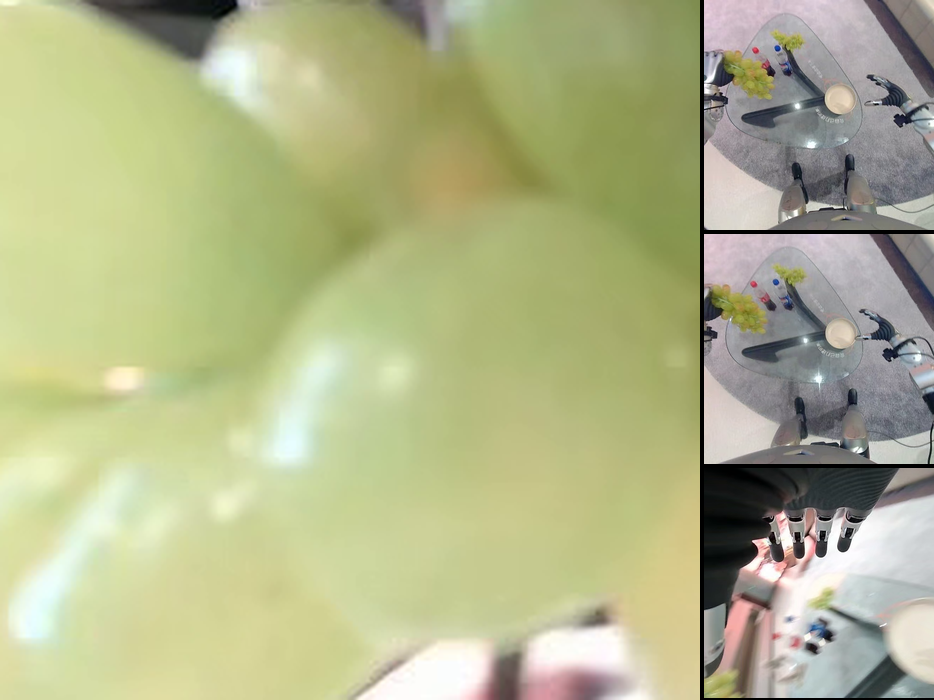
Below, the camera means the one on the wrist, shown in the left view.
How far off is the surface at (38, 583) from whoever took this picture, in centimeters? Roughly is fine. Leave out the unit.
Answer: 6
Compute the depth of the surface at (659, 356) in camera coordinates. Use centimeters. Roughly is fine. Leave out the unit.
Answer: 5
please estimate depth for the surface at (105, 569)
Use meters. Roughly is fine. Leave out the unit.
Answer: 0.06
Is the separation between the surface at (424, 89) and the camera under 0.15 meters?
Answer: Yes.
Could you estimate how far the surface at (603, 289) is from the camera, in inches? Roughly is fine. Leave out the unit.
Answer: 2
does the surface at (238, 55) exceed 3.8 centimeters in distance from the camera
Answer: Yes.
